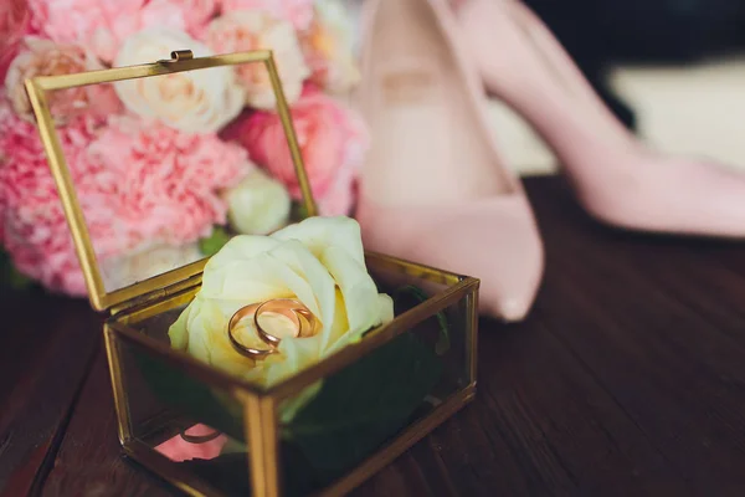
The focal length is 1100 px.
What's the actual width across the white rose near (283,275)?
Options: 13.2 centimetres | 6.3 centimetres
6.3 centimetres
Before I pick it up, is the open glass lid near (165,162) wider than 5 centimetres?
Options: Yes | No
Yes
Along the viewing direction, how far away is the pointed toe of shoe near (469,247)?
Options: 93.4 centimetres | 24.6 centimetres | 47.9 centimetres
47.9 centimetres
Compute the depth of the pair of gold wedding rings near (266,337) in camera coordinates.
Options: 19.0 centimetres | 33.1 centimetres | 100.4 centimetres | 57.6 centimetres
33.1 centimetres
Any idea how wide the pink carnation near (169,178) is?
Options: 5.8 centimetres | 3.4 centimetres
5.8 centimetres
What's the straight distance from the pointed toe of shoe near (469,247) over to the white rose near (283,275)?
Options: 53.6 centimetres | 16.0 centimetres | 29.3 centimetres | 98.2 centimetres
16.0 centimetres
